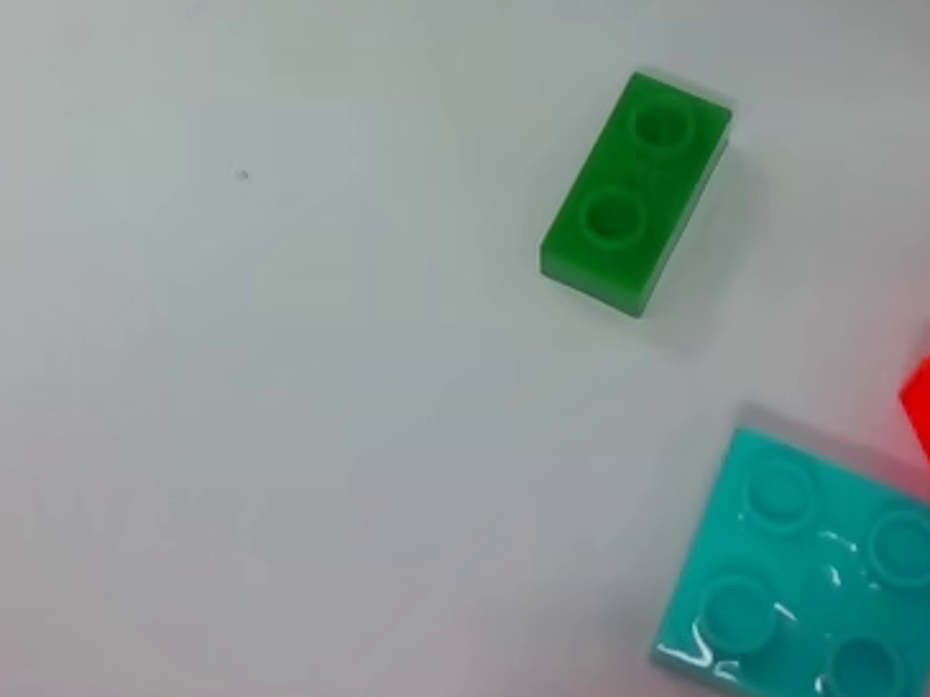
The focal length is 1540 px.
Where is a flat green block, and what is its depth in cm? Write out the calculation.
Position in the image: (637, 190)
Opposite edges: (584, 292), (686, 89)
Apparent size = √((686 - 584)² + (292 - 89)²) = 227 px
True size ≈ 3.3 cm
Depth = focal length · true size / apparent size = 1540 · 3.3 / 227 = 22.4 cm
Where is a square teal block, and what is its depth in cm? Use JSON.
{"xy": [818, 578], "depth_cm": 19.3}
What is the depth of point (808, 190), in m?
0.223
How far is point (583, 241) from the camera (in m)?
0.213
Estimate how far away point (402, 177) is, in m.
0.231
